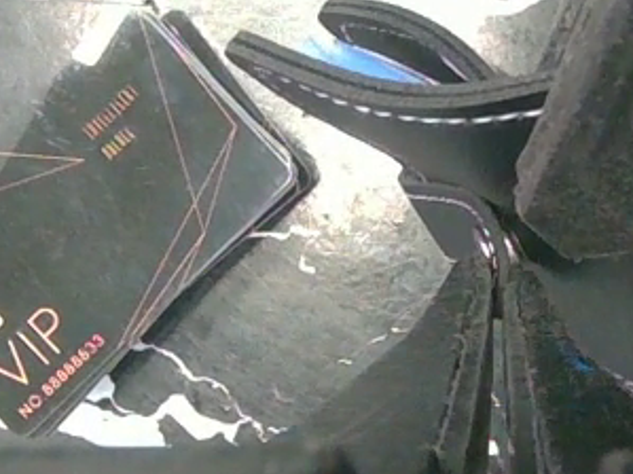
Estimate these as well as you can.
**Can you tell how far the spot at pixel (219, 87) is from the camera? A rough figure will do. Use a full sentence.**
The spot at pixel (219, 87) is at a depth of 0.21 m.

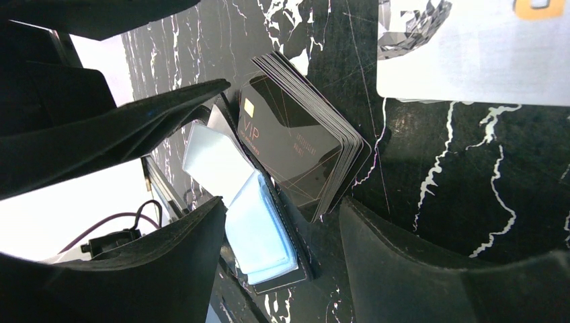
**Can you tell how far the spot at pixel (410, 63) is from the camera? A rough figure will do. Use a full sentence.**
The spot at pixel (410, 63) is at a depth of 0.09 m.

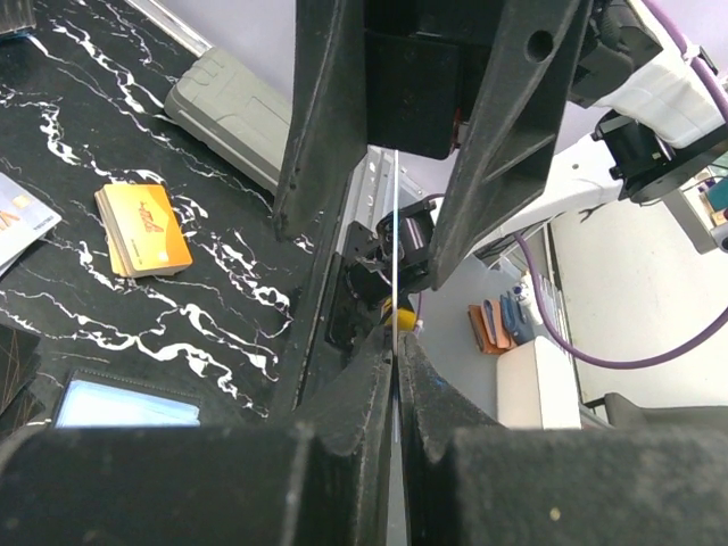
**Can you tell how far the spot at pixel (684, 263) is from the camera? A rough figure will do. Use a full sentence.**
The spot at pixel (684, 263) is at a depth of 2.45 m.

